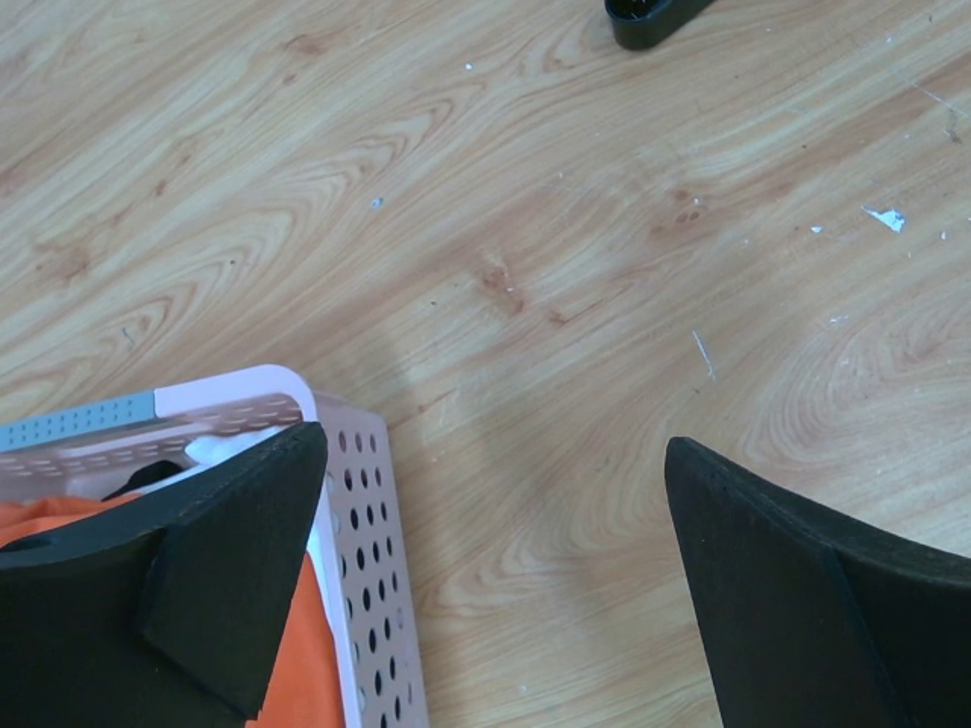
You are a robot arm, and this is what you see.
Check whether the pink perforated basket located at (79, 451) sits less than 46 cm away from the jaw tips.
yes
